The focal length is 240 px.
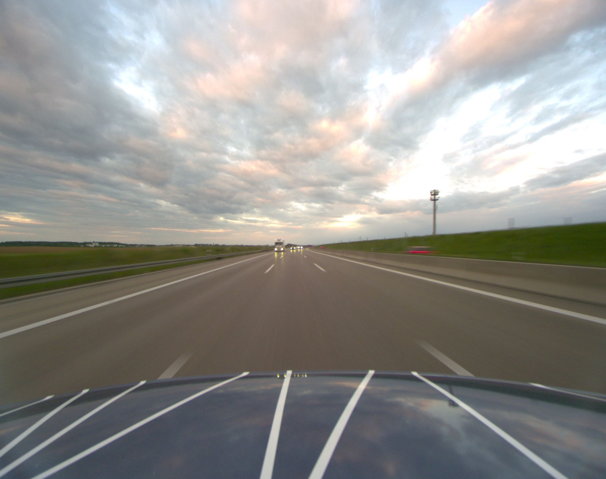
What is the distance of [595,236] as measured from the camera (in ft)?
87.6

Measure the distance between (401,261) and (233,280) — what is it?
10264 mm

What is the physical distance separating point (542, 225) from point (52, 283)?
164 feet

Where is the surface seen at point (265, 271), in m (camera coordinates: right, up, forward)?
(-2.59, -2.14, 16.29)

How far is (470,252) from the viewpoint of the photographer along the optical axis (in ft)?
130

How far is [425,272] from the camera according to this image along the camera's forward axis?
40.8ft

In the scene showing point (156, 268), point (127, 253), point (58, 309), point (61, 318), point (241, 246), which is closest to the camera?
point (61, 318)

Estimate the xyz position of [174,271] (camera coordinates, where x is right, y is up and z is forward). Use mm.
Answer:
(-9546, -2373, 17361)

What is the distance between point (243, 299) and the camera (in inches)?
301

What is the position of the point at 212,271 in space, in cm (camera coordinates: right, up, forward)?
(-643, -225, 1661)

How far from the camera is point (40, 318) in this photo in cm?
577

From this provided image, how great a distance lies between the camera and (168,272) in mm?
16699

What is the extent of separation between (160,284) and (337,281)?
27.4ft

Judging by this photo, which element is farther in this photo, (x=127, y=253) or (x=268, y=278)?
(x=127, y=253)

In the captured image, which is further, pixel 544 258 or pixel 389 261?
pixel 544 258

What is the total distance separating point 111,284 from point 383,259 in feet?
55.9

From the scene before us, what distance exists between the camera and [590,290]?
595 cm

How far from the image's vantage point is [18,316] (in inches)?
234

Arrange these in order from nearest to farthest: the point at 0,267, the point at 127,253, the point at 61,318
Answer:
the point at 61,318 < the point at 0,267 < the point at 127,253

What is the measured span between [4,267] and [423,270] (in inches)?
758

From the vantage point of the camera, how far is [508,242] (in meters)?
35.8

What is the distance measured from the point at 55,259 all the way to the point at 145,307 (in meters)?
9.89

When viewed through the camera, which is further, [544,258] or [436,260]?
[544,258]
